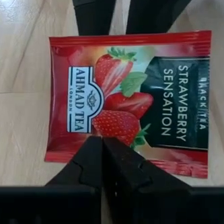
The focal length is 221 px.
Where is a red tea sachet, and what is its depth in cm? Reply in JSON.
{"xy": [130, 102], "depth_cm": 10.2}
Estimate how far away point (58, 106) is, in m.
0.109
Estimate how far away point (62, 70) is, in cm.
10.8
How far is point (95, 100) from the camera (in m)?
0.107
